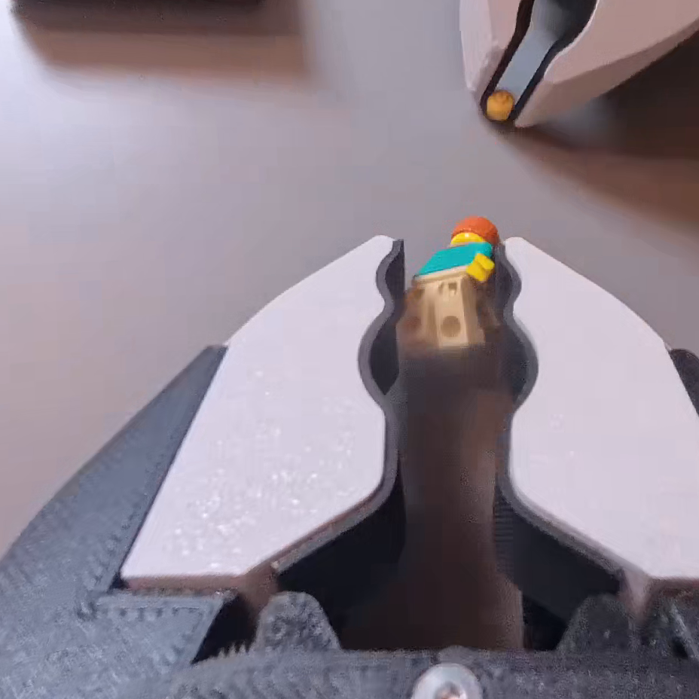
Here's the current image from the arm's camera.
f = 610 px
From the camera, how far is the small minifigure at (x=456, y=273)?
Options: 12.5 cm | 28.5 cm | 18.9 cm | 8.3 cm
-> 12.5 cm
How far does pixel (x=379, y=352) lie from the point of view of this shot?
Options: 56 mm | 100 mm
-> 100 mm
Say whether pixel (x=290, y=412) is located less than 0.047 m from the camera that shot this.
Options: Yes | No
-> No
